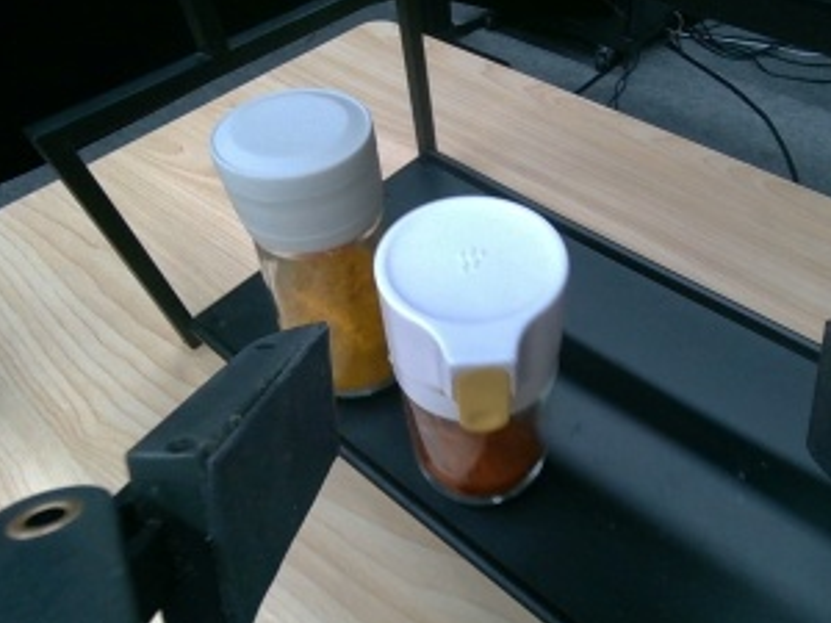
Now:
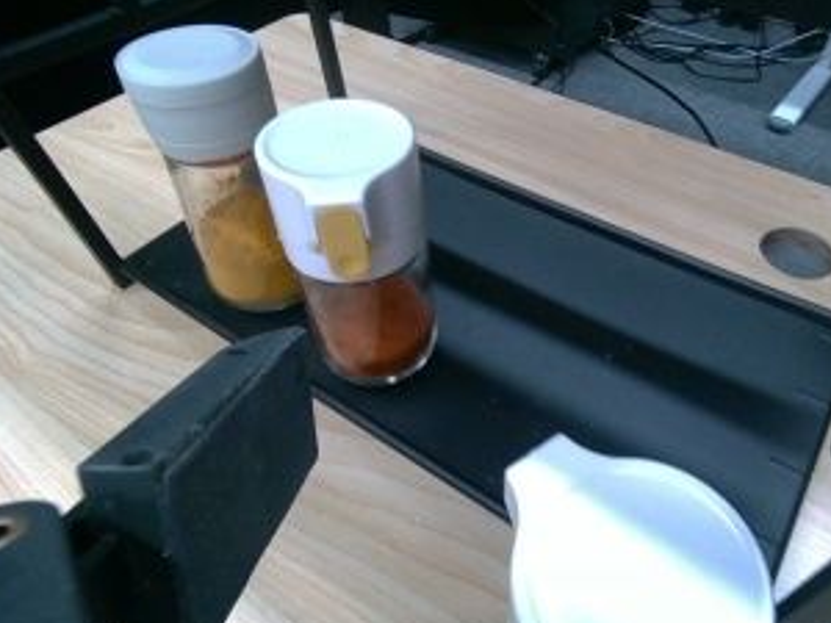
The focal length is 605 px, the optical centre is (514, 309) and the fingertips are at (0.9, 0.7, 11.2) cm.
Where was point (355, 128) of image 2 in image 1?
[495, 243]
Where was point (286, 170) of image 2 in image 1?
[417, 308]
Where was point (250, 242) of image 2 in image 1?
[339, 322]
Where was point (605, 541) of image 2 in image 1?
out of view
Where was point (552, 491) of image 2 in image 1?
out of view
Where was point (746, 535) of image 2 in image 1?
out of view
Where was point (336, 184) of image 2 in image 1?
[480, 332]
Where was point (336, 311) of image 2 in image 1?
[449, 442]
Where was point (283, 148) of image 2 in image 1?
[410, 273]
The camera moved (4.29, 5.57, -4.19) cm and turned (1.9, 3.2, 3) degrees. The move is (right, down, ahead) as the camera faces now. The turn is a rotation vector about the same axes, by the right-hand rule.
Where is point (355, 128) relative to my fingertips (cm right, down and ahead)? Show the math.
Match in image 1: (495, 243)
Lens distortion: small
Corrected for the turn = (495, 243) rotated by (-1.9, -3.2, -3) degrees = (458, 265)
Shift in y = 265 − 128 = 137 px
Pixels from centre = 265 − 309 = -44 px
Depth = (focal length × move down − pixels from centre × move ahead) / shift = (605 × 5.57 − (-44) × (-4.19)) / 137 = (3369.85 − 184.36) / 137 = 3185.49 / 137 = 23.3 cm
Right of the camera = (x − centre x) × depth / focal length = (355 − 514) × 23.3 / 605 = -6.1 cm
Down from the camera = (y − centre y) × depth / focal length = (128 − 309) × 23.3 / 605 = -7.0 cm
Offset = (right, down, depth) − fingertips = (-6.1, -7.0, 23.3) − (0.9, 0.7, 11.2) = (-7.0, -7.7, 12.1) cm
Between the fingers? no
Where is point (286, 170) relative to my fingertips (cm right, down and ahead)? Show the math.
Match in image 1: (417, 308)
Lens distortion: small
Corrected for the turn = (417, 308) rotated by (-1.9, -3.2, -3) degrees = (383, 334)
Shift in y = 334 − 170 = 164 px
Pixels from centre = 334 − 309 = 25 px
Depth = (focal length × move down − pixels from centre × move ahead) / shift = (605 × 5.57 − 25 × (-4.19)) / 164 = (3369.85 − (-104.75)) / 164 = 3474.6 / 164 = 21.2 cm
Right of the camera = (x − centre x) × depth / focal length = (286 − 514) × 21.2 / 605 = -8.0 cm
Down from the camera = (y − centre y) × depth / focal length = (170 − 309) × 21.2 / 605 = -4.9 cm
Offset = (right, down, depth) − fingertips = (-8.0, -4.9, 21.2) − (0.9, 0.7, 11.2) = (-8.9, -5.6, 10.0) cm
Between the fingers? no
